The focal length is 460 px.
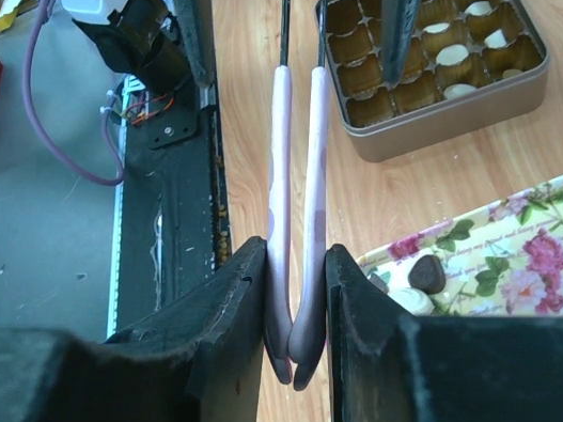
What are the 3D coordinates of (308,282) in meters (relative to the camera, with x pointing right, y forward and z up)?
(0.007, 0.122, -0.019)

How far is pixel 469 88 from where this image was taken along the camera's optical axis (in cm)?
40.7

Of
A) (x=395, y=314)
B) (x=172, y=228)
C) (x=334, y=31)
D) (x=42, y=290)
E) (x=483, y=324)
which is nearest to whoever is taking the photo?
(x=483, y=324)

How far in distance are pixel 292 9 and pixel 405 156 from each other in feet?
0.873

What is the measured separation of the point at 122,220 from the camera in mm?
547

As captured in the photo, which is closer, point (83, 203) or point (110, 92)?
point (83, 203)

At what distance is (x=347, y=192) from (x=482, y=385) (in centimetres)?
42.0

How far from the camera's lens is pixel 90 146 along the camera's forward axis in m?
0.620

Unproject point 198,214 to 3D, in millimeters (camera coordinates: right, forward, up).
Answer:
(-90, 509, -3)

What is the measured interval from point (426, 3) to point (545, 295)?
0.296 meters

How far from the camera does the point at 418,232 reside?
38.6 centimetres

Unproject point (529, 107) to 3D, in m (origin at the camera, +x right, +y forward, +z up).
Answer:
(0.223, 0.393, 0.093)

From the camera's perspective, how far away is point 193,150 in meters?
0.545

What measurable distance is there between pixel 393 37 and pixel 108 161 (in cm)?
50.7

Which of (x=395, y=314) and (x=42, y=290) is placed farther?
(x=42, y=290)

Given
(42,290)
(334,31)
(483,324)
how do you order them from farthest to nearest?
(42,290)
(334,31)
(483,324)

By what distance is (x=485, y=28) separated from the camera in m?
0.415

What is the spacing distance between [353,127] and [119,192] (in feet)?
1.025

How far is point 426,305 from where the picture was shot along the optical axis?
36.0 centimetres

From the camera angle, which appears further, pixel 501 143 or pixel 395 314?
pixel 501 143

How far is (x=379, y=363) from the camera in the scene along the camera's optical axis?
4.5cm

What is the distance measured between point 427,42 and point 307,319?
0.392 metres

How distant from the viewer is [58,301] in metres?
0.540
